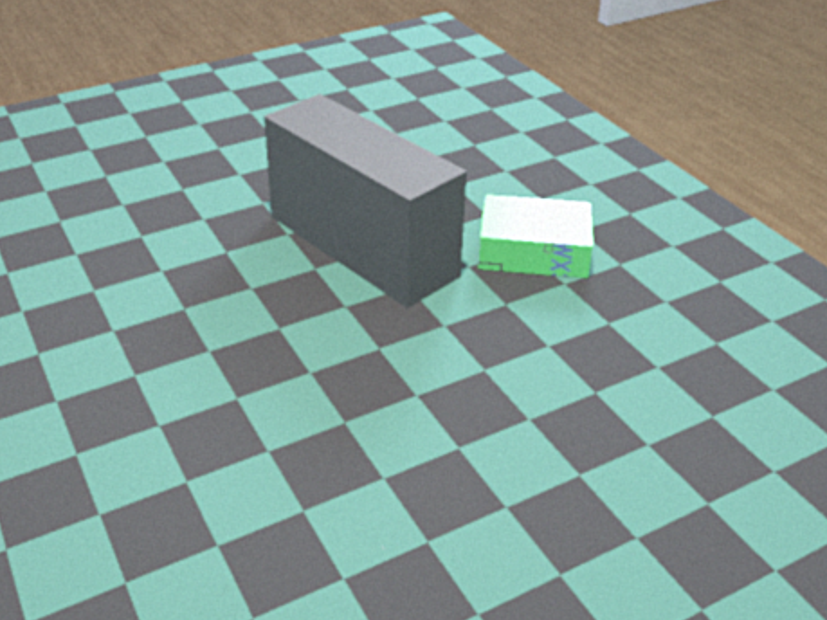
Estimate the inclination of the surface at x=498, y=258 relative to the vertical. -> 0°
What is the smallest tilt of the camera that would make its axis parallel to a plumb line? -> 51°
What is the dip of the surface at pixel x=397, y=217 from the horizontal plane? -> 90°
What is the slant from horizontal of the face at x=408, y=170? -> 0°
